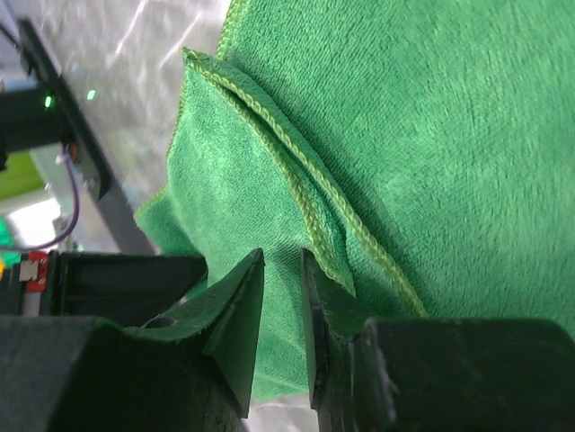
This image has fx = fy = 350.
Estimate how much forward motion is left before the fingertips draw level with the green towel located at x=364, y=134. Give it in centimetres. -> Roughly 1.2cm.
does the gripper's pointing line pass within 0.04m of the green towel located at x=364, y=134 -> No.
